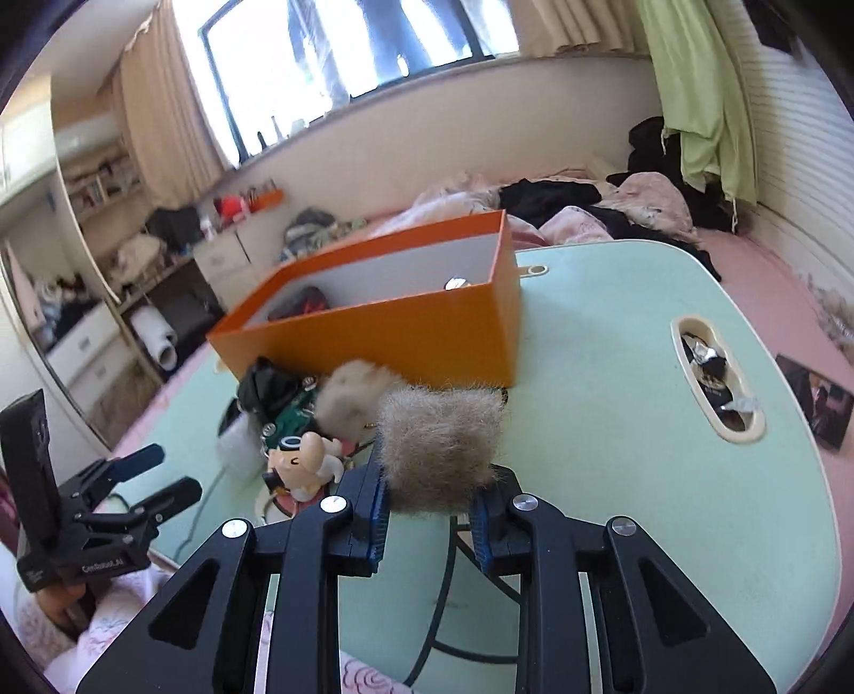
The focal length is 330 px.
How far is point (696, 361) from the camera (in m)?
0.140
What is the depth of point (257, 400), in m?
0.211
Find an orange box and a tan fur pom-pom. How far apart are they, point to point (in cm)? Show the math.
Orange box: at (393, 314), depth ≈ 18.7 cm
Tan fur pom-pom: at (440, 437), depth ≈ 8.6 cm
Difference in the image plane ≈ 5.2 cm
Depth difference = 18.7 - 8.6 = 10.1 cm
Straight-line distance = sqrt(difference in the image plane^2 + depth difference^2) = sqrt(5.2^2 + 10.1^2) = 11.4 cm
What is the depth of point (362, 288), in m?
0.330
